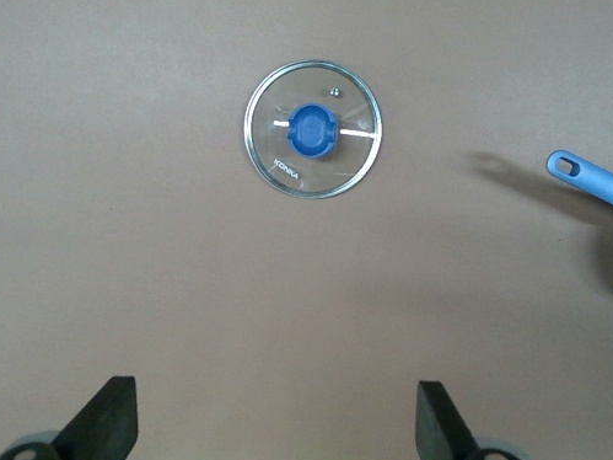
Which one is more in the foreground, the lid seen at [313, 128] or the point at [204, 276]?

The lid seen at [313, 128]

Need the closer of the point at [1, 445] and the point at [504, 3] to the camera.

The point at [504, 3]

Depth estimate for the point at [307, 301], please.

25.5 inches

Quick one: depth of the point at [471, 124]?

23.6 inches

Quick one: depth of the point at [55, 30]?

23.3 inches

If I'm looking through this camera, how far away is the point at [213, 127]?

24.0 inches

